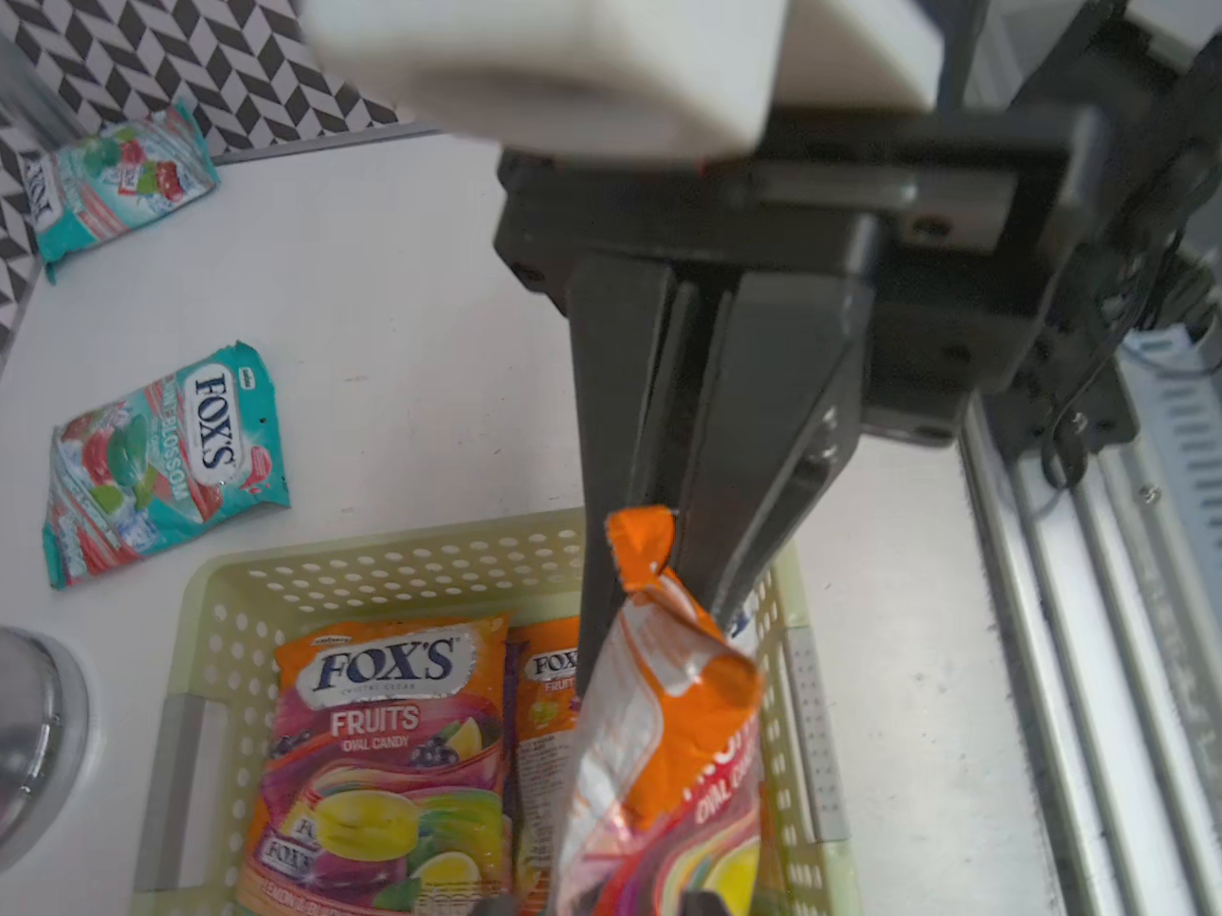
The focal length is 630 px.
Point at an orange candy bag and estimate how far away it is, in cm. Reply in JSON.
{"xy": [646, 758], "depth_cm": 9.7}
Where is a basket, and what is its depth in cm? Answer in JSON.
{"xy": [380, 786], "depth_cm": 30.7}
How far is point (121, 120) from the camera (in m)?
0.57
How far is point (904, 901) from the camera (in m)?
0.29
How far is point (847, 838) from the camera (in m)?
0.23
